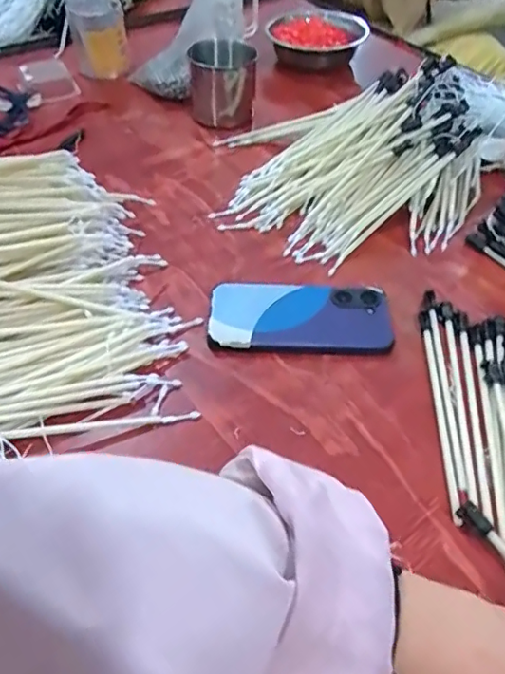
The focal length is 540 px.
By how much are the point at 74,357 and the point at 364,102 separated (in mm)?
469

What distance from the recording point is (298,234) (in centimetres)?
57.8

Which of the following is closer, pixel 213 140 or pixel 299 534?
pixel 299 534

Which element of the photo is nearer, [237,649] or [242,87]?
[237,649]

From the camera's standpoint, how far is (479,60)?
5.108 feet

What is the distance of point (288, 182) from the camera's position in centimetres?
62.0

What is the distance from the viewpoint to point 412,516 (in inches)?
15.02

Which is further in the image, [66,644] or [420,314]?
[420,314]

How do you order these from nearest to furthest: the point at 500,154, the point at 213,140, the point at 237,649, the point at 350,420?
the point at 237,649
the point at 350,420
the point at 500,154
the point at 213,140

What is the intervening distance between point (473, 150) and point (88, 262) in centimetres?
44.3

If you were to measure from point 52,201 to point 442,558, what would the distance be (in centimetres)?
44.6

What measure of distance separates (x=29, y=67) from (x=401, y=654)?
0.879 m

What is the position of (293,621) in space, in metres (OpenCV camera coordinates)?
(0.015, 0.107, 0.202)

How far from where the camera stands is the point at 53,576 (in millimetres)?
165

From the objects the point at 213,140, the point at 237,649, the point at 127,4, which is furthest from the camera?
the point at 127,4

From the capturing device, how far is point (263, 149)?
0.717 m

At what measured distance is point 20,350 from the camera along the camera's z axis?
1.418 ft

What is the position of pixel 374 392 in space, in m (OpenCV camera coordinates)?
(0.103, 0.047, 0.453)

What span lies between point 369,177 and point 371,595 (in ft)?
1.595

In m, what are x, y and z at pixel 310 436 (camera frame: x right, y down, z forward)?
(0.046, 0.078, 0.423)

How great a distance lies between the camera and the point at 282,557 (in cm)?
21.1

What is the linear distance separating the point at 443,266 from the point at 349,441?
25.0cm

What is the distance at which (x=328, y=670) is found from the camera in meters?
0.207
